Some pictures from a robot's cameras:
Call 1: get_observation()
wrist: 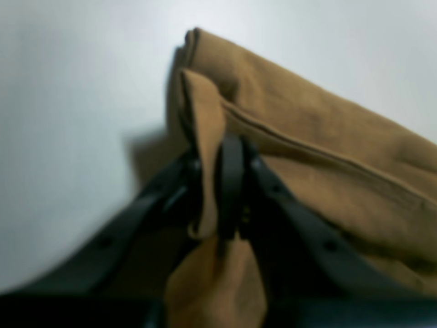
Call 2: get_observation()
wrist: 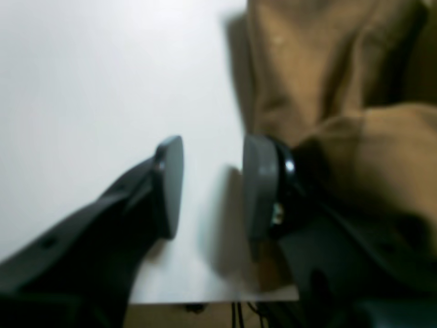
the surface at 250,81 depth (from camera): 129 mm.
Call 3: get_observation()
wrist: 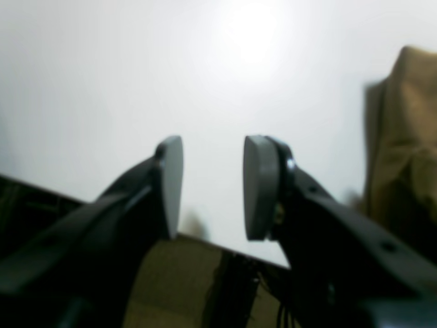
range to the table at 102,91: 168 mm.
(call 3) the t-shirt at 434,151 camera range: 148 mm.
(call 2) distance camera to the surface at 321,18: 112 mm.
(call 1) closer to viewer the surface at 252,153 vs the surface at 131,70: The surface at 252,153.
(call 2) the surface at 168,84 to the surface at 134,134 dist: 29 mm.
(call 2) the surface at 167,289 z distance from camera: 131 mm.
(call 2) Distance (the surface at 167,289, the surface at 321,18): 153 mm.
